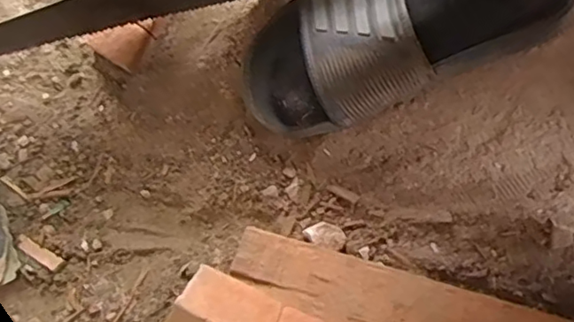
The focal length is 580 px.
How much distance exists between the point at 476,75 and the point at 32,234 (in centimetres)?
36.6

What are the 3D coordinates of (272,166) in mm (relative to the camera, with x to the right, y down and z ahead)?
(-12, 5, 462)

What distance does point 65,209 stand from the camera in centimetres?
44.9

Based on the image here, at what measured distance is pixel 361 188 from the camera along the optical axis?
0.453 meters

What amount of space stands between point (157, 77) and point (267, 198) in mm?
134

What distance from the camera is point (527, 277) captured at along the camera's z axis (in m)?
0.435

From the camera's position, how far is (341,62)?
402 millimetres

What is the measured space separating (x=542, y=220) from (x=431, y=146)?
0.097 m

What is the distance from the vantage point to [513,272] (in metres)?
0.435

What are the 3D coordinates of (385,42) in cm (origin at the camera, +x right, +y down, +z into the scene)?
(6.6, -7.9, 38.8)

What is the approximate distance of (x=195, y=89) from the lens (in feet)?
1.548

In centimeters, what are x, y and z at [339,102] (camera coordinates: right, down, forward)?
(3.7, -4.2, 41.5)

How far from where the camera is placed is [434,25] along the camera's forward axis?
1.281ft

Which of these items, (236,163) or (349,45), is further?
(236,163)

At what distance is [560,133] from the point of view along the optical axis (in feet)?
1.501

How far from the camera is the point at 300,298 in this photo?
0.382m

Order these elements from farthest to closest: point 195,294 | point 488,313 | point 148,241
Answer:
1. point 148,241
2. point 488,313
3. point 195,294

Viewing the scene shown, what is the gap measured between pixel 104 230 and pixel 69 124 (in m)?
0.090

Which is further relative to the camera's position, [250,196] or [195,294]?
[250,196]

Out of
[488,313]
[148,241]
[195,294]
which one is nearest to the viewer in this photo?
[195,294]

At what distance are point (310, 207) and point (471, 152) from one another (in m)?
0.134

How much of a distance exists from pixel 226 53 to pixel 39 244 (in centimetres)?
20.9
